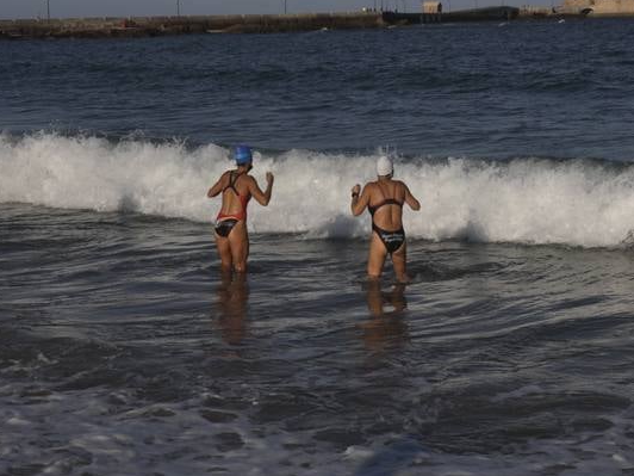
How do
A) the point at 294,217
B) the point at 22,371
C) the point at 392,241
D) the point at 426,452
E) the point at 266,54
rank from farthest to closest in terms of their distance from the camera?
1. the point at 266,54
2. the point at 294,217
3. the point at 392,241
4. the point at 22,371
5. the point at 426,452

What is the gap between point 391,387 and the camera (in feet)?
28.7

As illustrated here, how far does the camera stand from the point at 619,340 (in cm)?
1005

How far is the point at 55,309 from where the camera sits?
38.4ft

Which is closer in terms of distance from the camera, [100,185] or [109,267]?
[109,267]

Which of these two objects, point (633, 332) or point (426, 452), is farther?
point (633, 332)

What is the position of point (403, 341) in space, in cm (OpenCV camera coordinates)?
(73, 86, 1018)

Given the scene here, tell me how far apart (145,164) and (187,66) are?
45450 mm

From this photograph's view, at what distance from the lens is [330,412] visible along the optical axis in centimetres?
821

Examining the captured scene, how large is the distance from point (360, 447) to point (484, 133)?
18.8 m

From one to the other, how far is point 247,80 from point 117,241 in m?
34.8

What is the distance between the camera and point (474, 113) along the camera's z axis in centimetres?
3039

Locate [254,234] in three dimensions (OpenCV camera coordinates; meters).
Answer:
(-0.86, -0.06, 17.10)

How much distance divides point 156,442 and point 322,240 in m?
8.88

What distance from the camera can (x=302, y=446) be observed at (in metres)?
7.52

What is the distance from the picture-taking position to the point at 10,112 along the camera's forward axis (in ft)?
124

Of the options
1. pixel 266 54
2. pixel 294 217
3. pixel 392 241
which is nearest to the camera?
pixel 392 241

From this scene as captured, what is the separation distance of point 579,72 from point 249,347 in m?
35.6

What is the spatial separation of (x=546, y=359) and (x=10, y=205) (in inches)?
529

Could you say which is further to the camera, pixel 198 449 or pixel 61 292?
pixel 61 292

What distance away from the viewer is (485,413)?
8.10 metres

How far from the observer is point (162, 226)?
17.8 m

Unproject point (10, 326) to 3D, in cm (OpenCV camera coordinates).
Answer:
(-265, 75, 1096)
